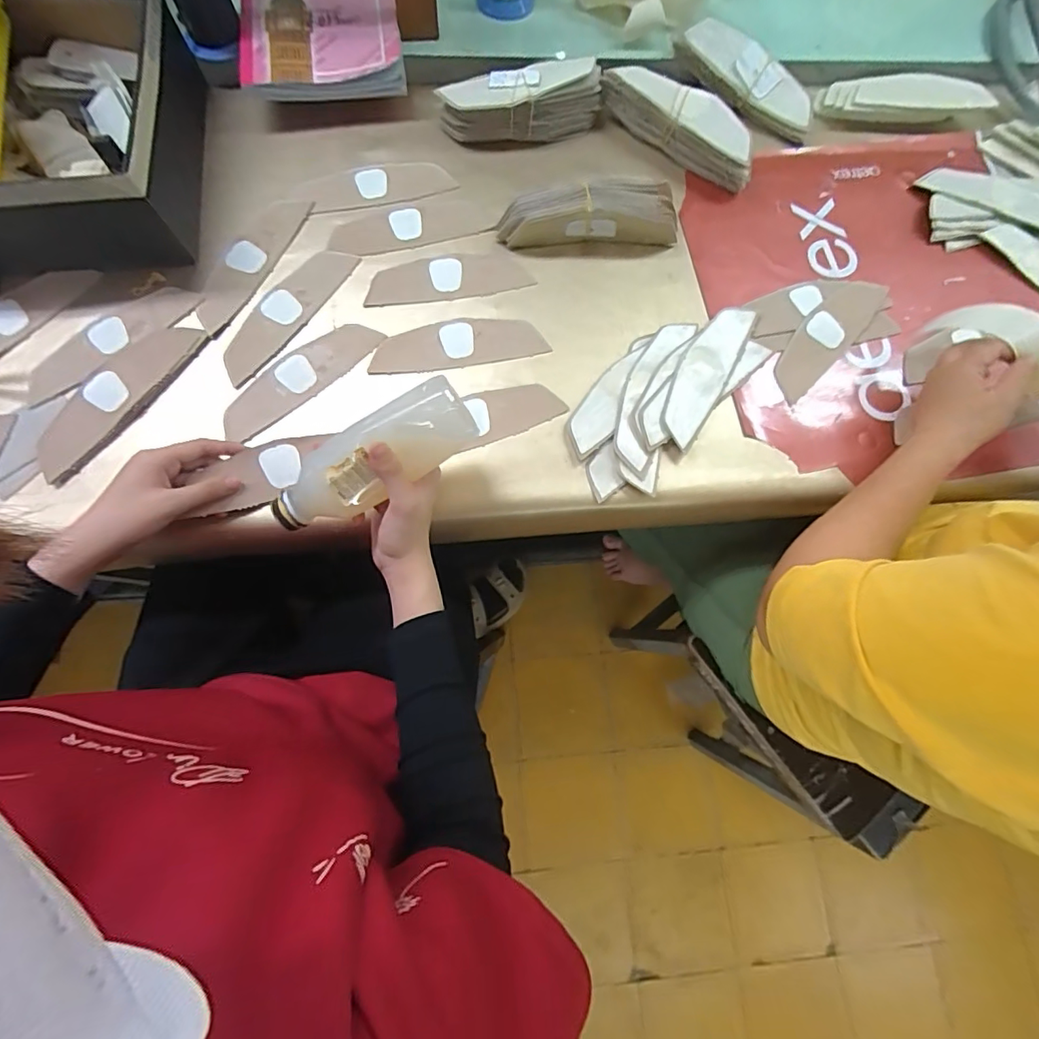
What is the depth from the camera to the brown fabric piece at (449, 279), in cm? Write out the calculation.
Opposite edges: (364, 299), (534, 281)
Real size parallel to the image plane ≈ 18.2 cm
Size in the image = √((534 − 364)² + (299 − 281)²) = 171 px
Focal length ≈ 520 px
Distance = focal length × real size ÷ size in the image = 520 × 18.2 ÷ 171 = 55.3 cm
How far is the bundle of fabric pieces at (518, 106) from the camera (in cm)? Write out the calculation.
Opposite edges: (440, 123), (601, 90)
Real size parallel to the image plane ≈ 18.0 cm
Size in the image = √((601 − 440)² + (123 − 90)²) = 164 px
Distance = focal length × real size ÷ size in the image = 520 × 18.0 ÷ 164 = 57.1 cm
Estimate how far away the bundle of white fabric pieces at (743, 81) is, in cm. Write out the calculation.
Opposite edges: (684, 31), (810, 127)
Real size parallel to the image plane ≈ 18.0 cm
Size in the image = √((810 − 684)² + (127 − 31)²) = 158 px
Distance = focal length × real size ÷ size in the image = 520 × 18.0 ÷ 158 = 59.2 cm
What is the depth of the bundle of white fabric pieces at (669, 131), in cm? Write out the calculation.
Opposite edges: (602, 73), (751, 169)
Real size parallel to the image plane ≈ 19.2 cm
Size in the image = √((751 − 602)² + (169 − 73)²) = 177 px
Distance = focal length × real size ÷ size in the image = 520 × 19.2 ÷ 177 = 56.4 cm
